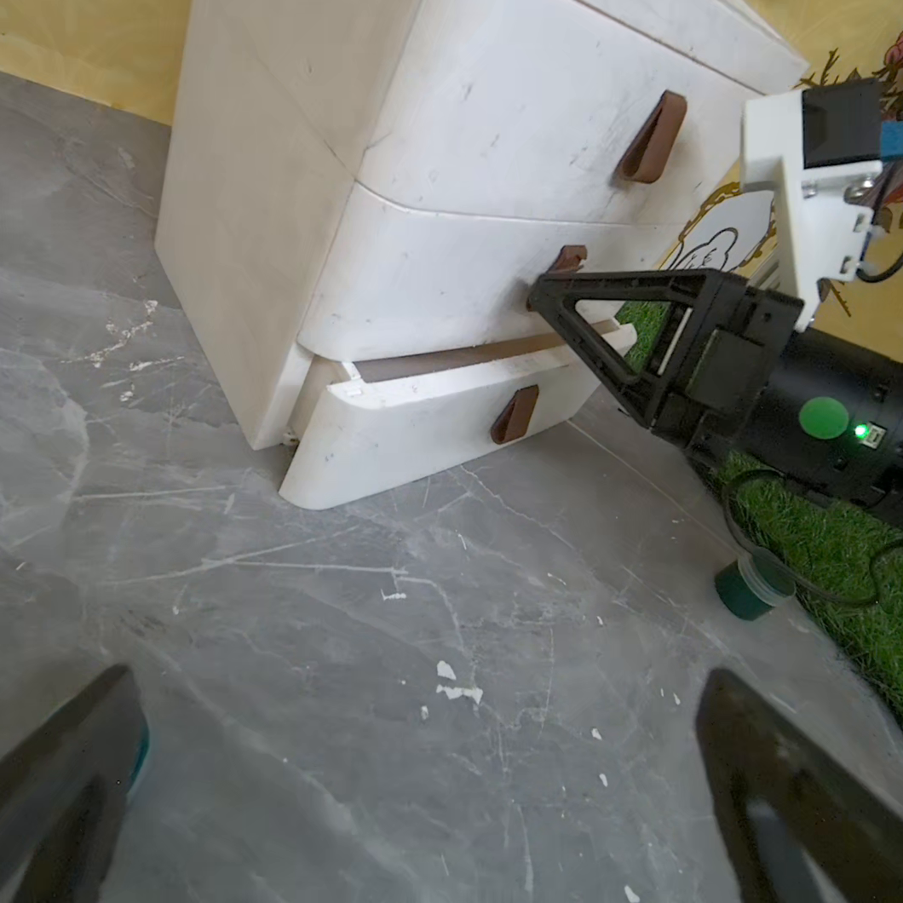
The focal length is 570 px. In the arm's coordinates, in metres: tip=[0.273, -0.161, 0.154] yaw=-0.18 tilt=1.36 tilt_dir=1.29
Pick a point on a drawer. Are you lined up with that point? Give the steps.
Drawer: at (397, 418)
Where the gripper would land if lowered straight down: (210, 888)
Gap right in the image ≈ 0.033 m
Gap up in the image ≈ 0.154 m
Image right, in the arm's axes = (cos(yaw), sin(yaw)) = (cos(-0.18), sin(-0.18)) = (0.984, -0.179)
Image up, in the arm's axes = (-sin(yaw), cos(yaw)) = (0.179, 0.984)
Move = gap right · image right + gap up · image up = 0.033 · (0.984, -0.179) + 0.154 · (0.179, 0.984) = (0.060, 0.146) m
Goal = tip + move = (0.273, -0.161) + (0.060, 0.146) = (0.333, -0.015) m
Distance to move = √(0.060² + 0.146²) = 0.158 m
Lined up (within 0.02 m)? 0.158 ≥ 0.02, so no
